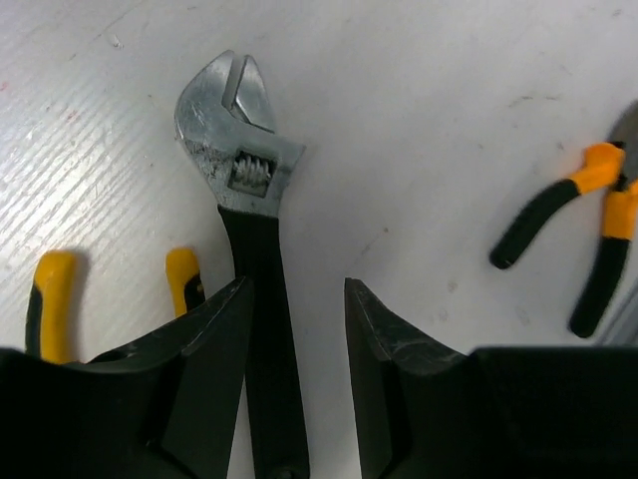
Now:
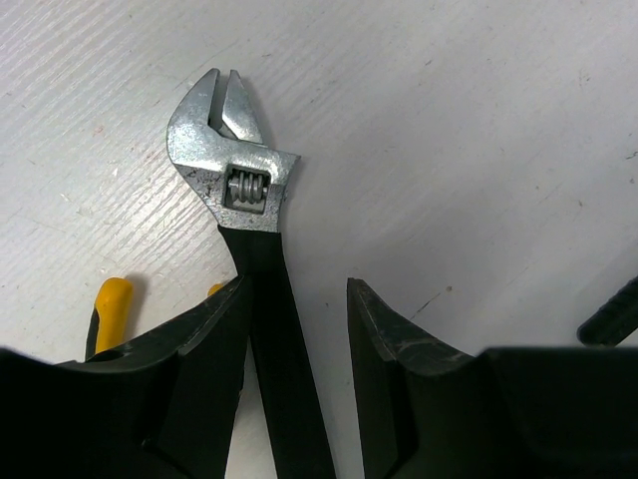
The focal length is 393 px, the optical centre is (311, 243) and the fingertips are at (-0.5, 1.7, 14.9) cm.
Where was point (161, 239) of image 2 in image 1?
[96, 208]
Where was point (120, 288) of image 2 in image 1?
[64, 262]
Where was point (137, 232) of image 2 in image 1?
[65, 201]
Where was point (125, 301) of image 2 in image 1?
[70, 276]
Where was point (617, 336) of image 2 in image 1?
[515, 252]
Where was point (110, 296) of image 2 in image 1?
[54, 271]
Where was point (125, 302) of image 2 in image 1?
[70, 277]
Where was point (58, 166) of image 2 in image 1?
out of view
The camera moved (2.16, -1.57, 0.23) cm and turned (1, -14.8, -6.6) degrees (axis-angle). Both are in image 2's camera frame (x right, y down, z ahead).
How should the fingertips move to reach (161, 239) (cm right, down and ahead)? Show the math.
In image 1: (96, 208)
Lens distortion: small
With the camera's turn undone = (96, 208) rotated by (-1, 14.8, 6.6) degrees = (218, 201)
Disparity in x = 218 − 161 = 57 px
Pixels from centre = 218 − 311 = -93 px
Depth = (focal length × move right − pixels from centre × move ahead) ÷ disparity = (393 × 2.16 − (-93) × 0.23) ÷ 57 = (848.88 − (-21.39)) ÷ 57 = 870.27 ÷ 57 = 15.3 cm
Right of the camera = (x − centre x) × depth ÷ focal length = (161 − 311) × 15.3 ÷ 393 = -5.8 cm
Down from the camera = (y − centre y) × depth ÷ focal length = (239 − 243) × 15.3 ÷ 393 = -0.2 cm
Offset = (right, down, depth) − fingertips = (-5.8, -0.2, 15.3) − (-0.5, 1.7, 14.9) = (-5.3, -1.9, 0.4) cm
Is that point where the fingertips would close? no
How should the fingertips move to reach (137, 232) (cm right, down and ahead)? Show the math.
In image 1: (65, 201)
Lens distortion: small
With the camera's turn undone = (65, 201) rotated by (-1, 14.8, 6.6) degrees = (194, 193)
Disparity in x = 194 − 137 = 57 px
Pixels from centre = 194 − 311 = -117 px
Depth = (focal length × move right − pixels from centre × move ahead) ÷ disparity = (393 × 2.16 − (-117) × 0.23) ÷ 57 = (848.88 − (-26.91)) ÷ 57 = 875.79 ÷ 57 = 15.4 cm
Right of the camera = (x − centre x) × depth ÷ focal length = (137 − 311) × 15.4 ÷ 393 = -6.8 cm
Down from the camera = (y − centre y) × depth ÷ focal length = (232 − 243) × 15.4 ÷ 393 = -0.4 cm
Offset = (right, down, depth) − fingertips = (-6.8, -0.4, 15.4) − (-0.5, 1.7, 14.9) = (-6.3, -2.1, 0.5) cm
Is that point where the fingertips would close? no
